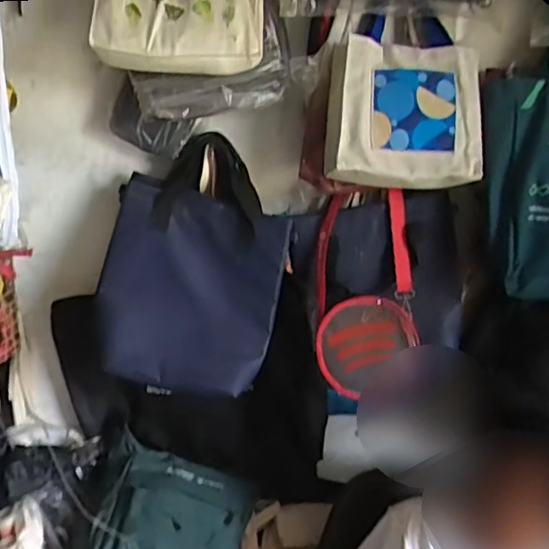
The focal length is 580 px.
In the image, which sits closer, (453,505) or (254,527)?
(453,505)

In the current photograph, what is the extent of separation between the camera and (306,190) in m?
1.153

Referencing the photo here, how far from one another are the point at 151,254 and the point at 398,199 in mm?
504

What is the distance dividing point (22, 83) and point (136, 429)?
2.544 feet

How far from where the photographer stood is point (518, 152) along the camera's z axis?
1.048m

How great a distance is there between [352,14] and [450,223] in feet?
1.447

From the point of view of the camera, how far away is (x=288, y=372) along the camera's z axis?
1185 mm

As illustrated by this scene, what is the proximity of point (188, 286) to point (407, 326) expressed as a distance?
0.445m

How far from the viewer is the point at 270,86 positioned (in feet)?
3.525

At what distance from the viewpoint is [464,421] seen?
3.698 feet

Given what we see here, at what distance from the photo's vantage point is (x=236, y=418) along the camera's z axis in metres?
1.341

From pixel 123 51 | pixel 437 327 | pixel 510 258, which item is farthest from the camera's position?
pixel 437 327

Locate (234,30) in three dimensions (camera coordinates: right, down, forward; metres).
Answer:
(-0.068, -0.416, 0.981)

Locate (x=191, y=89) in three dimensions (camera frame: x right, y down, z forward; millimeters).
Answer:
(-152, -338, 1054)

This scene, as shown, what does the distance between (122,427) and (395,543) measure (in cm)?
64.9

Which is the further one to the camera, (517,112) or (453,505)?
(453,505)

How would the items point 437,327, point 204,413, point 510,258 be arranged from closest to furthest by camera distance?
point 510,258
point 437,327
point 204,413

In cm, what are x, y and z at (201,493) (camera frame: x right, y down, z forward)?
(-16.2, 48.7, 128.4)

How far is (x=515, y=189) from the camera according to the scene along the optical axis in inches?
41.67

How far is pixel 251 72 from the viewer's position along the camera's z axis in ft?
3.433

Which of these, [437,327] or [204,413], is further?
[204,413]

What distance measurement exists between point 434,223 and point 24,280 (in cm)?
87.2

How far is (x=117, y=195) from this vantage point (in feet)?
3.950
